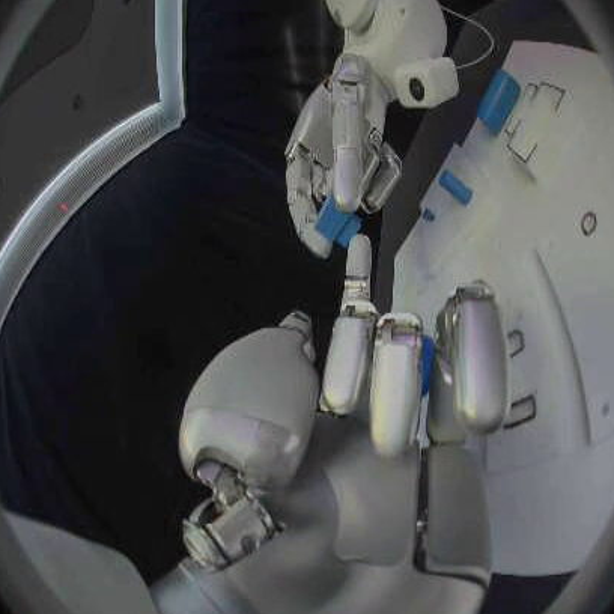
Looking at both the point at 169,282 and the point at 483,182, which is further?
the point at 169,282

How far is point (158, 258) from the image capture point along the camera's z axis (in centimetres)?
71.0

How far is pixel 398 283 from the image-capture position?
32.0cm

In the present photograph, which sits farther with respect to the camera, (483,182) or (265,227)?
(265,227)

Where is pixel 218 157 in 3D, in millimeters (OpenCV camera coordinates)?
(-538, -719, 1023)

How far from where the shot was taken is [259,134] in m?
1.087

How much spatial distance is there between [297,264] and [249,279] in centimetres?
20.5

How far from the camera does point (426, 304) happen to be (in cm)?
22.1

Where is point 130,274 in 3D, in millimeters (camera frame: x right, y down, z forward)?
(-738, -100, 650)

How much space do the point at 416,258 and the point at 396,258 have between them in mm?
80

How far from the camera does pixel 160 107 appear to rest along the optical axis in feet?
2.995

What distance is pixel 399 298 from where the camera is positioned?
29.8cm

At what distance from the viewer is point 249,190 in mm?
953

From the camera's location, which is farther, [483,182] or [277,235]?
[277,235]

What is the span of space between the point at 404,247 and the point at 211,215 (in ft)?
2.769

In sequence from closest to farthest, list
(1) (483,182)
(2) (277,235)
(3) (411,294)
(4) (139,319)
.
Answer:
1. (1) (483,182)
2. (3) (411,294)
3. (4) (139,319)
4. (2) (277,235)

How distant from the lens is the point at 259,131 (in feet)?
3.347

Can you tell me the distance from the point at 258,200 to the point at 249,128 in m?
0.487

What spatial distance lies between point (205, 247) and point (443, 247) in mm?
836

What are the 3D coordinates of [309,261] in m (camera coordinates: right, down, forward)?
(0.009, -0.157, 0.849)

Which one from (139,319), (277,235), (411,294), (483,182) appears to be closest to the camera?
(483,182)

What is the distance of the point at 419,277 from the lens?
257mm

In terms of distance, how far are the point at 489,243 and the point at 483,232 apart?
1.6 centimetres
